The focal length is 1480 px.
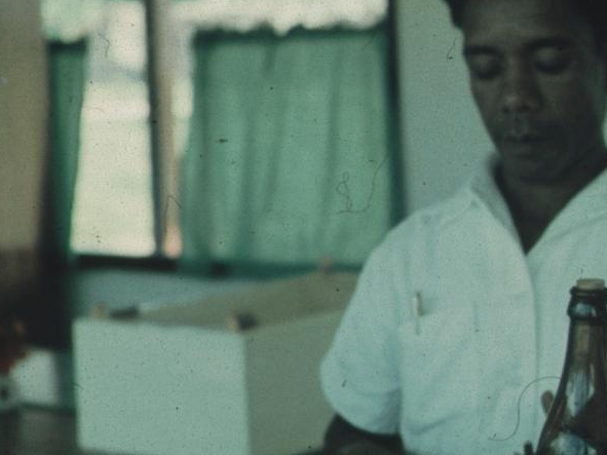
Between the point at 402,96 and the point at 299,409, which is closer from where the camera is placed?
the point at 299,409

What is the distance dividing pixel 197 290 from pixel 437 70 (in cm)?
179

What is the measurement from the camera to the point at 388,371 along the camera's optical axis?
6.19 ft

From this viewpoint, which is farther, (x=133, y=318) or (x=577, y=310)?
(x=133, y=318)

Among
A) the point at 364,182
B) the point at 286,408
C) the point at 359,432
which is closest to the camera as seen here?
the point at 359,432

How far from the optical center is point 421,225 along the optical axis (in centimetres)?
194

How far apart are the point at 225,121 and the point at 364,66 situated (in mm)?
625

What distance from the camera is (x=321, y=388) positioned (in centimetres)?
237

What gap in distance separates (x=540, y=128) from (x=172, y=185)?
2.95 m

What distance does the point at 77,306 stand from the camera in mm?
4734

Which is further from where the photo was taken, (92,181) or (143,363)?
(92,181)

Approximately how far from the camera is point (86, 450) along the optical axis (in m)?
2.48

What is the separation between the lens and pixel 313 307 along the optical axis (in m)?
2.86

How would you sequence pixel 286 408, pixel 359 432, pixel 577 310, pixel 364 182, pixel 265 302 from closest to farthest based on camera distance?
pixel 577 310 < pixel 359 432 < pixel 286 408 < pixel 265 302 < pixel 364 182

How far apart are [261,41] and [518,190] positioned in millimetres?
2722

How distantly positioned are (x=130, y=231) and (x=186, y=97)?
0.45 metres

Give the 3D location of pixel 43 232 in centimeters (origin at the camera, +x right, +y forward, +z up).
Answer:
(-85, 494, -2)

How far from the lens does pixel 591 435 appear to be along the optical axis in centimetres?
113

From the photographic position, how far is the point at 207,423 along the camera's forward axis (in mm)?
2333

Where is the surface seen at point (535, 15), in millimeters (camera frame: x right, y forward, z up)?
(275, 1741, 251)

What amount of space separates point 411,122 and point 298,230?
1.19 meters

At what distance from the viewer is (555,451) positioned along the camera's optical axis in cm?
114

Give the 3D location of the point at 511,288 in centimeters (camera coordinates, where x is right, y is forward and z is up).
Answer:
(26, 182, -7)
